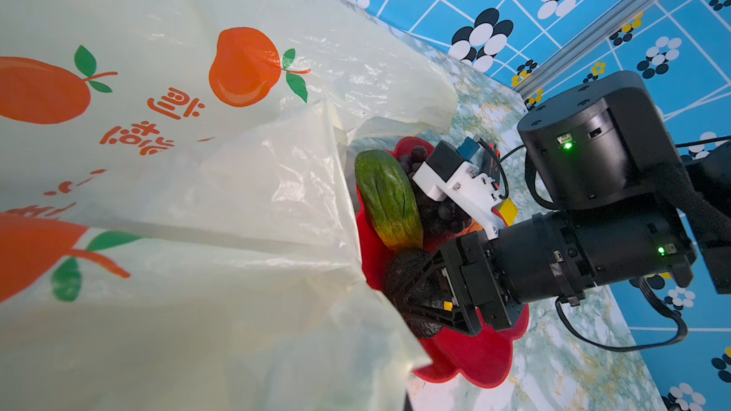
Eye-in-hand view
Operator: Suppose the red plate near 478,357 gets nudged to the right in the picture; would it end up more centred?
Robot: no
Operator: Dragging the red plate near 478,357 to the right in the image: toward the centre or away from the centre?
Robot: away from the centre
